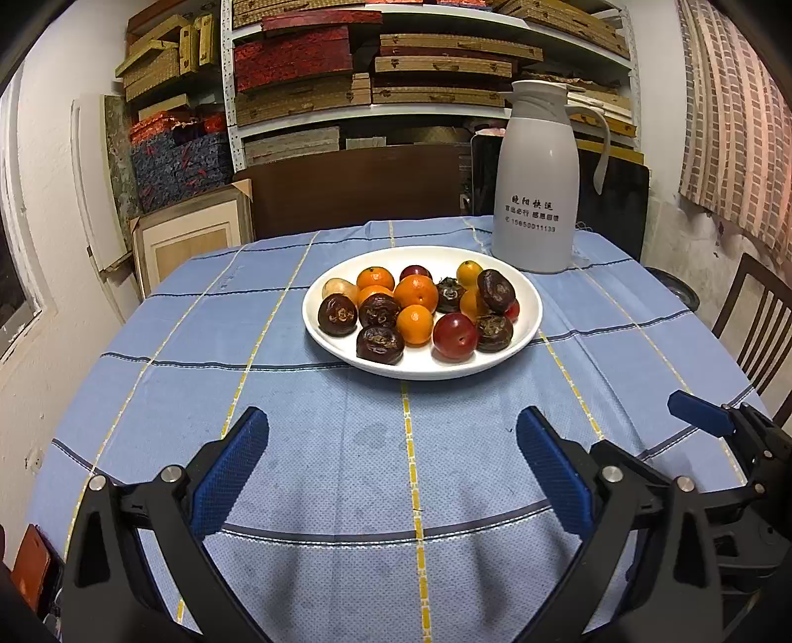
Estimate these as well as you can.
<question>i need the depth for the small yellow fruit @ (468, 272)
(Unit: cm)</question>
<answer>35.3</answer>
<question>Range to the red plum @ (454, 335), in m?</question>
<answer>0.254</answer>
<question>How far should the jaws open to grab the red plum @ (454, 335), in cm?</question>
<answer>4.0</answer>
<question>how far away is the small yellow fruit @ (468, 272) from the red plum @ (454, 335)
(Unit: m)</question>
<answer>0.128</answer>
